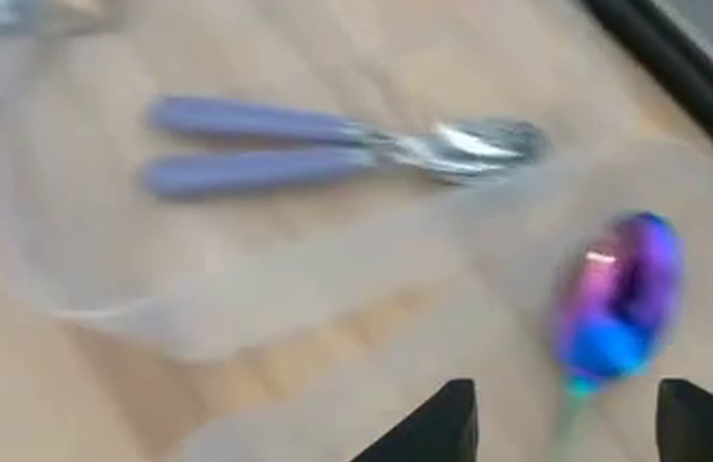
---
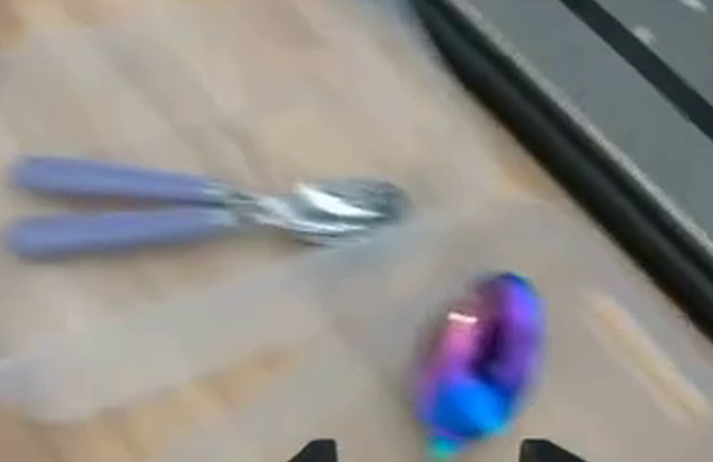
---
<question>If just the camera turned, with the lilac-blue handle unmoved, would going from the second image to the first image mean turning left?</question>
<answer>yes</answer>
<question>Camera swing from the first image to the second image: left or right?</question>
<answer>right</answer>
